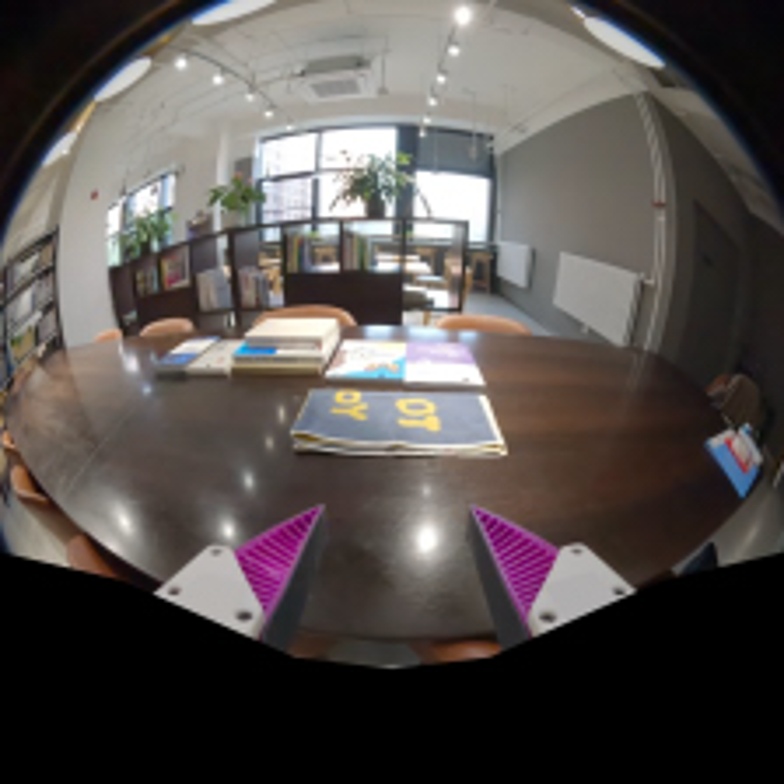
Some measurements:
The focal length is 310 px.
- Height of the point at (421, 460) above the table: 0.0 centimeters
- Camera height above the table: 33.4 centimeters
